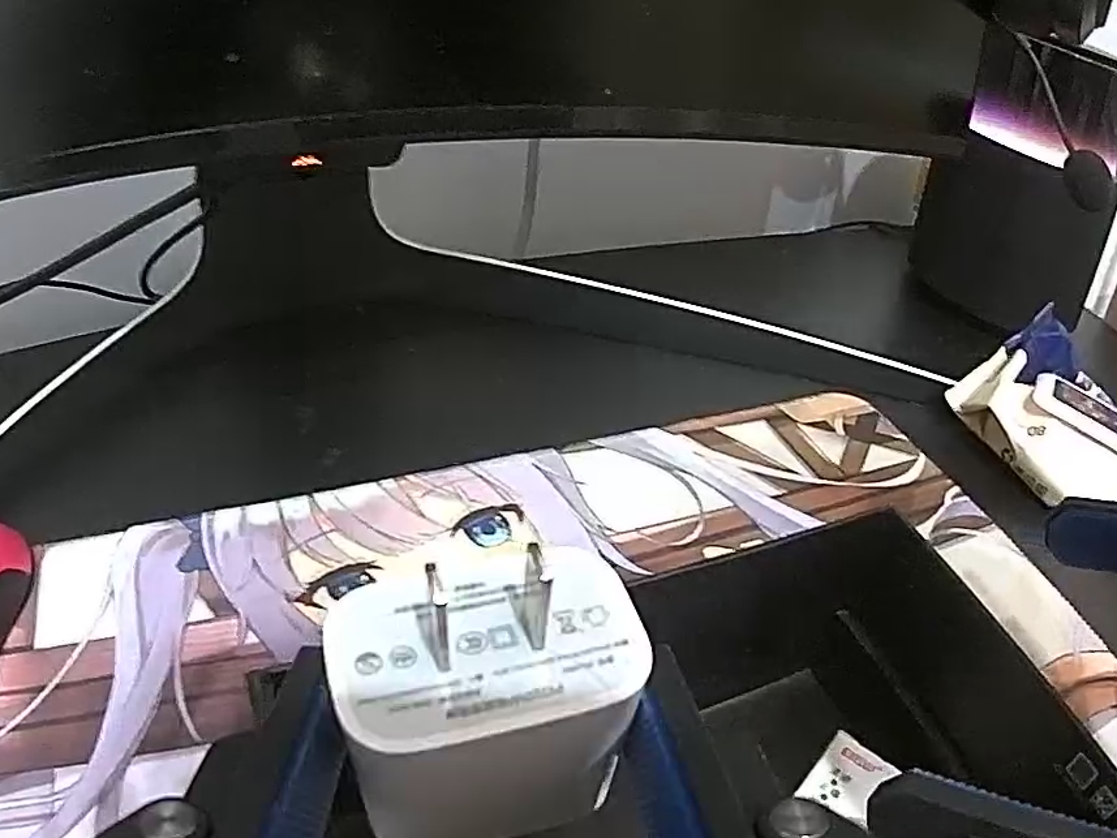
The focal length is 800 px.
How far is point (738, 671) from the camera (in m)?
0.225
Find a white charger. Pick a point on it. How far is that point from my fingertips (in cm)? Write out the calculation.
Where the fingertips would meet: pixel (484, 668), depth ≈ 13.1 cm
White charger: pixel (486, 678), depth ≈ 9.8 cm
Forward = object depth − fingertip depth = 9.8 − 13.1 = -3.3 cm
Right of the fingertips ≈ 0.0 cm
Down from the fingertips ≈ -0.7 cm
Total distance = √(forward² + right² + down²) = √((-3.3)² + 0.0² + (-0.7)²) = 3.4 cm
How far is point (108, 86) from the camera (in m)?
0.195
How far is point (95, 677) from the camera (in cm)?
23.6
